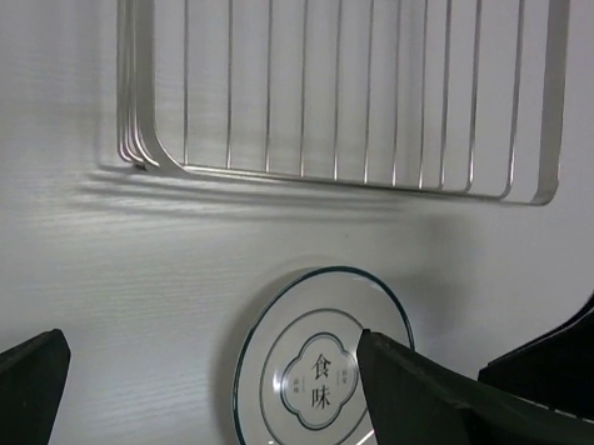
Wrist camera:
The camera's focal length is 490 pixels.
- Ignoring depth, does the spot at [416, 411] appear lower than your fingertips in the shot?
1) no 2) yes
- 2)
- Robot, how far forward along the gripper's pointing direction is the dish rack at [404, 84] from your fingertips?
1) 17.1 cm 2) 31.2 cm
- 2)
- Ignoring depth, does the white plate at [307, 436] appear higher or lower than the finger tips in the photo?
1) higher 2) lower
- 2)
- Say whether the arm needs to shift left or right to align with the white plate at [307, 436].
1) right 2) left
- 1)
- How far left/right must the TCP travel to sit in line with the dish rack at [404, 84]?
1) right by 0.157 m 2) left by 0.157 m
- 1)
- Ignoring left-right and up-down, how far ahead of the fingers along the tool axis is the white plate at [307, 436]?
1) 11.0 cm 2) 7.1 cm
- 2)
